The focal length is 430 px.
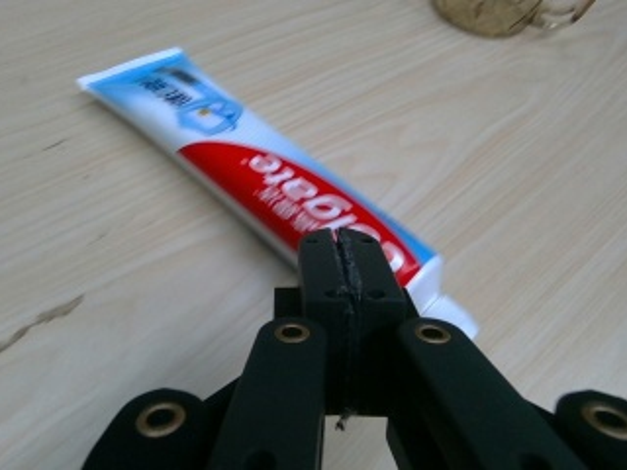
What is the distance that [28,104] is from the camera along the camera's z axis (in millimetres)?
208

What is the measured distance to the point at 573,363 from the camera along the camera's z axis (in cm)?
17.4

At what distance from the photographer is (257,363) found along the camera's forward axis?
6.4 centimetres

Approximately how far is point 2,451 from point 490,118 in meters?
0.269

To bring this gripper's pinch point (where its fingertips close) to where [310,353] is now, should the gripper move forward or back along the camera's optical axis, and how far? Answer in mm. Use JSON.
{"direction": "back", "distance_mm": 47}

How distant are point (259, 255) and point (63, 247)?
0.263 ft

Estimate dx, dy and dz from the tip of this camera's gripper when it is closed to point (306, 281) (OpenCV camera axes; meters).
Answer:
(-0.007, 0.002, -0.027)

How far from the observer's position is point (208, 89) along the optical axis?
201mm

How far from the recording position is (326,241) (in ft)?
0.351

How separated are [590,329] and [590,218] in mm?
63

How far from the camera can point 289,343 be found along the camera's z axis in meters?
0.070

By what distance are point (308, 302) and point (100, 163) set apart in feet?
0.517

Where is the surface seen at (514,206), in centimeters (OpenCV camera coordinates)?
(9.9, -1.4, 21.4)

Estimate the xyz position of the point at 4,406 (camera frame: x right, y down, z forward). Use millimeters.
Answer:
(-104, 58, 138)

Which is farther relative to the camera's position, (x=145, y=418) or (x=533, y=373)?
(x=533, y=373)

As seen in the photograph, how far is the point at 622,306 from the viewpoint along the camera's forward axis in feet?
0.627

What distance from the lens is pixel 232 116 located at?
0.614ft

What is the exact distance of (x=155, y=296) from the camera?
164 mm

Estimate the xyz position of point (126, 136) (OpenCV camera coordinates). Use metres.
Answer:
(-0.092, -0.049, 0.205)

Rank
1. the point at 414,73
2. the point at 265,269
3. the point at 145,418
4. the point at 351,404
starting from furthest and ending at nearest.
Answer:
1. the point at 414,73
2. the point at 265,269
3. the point at 351,404
4. the point at 145,418

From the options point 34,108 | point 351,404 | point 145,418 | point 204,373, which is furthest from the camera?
point 34,108

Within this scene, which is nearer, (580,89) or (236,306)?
(236,306)

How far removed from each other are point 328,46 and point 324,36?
0.010 m

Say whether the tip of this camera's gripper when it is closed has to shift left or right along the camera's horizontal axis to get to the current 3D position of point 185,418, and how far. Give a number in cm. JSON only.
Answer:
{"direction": "left", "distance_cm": 2.2}

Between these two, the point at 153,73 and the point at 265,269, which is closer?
the point at 265,269

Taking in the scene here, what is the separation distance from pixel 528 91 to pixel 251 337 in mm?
227

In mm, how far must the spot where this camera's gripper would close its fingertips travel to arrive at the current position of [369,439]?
71
